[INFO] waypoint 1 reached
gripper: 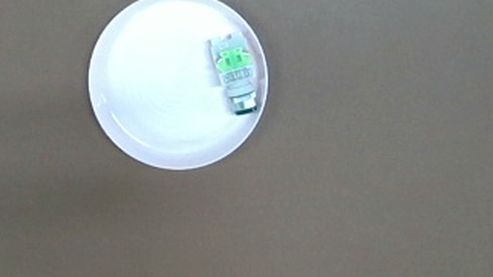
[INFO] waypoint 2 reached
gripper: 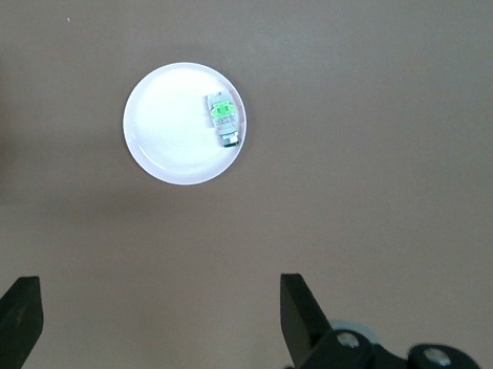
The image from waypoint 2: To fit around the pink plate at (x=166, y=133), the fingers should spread 18.4 centimetres.
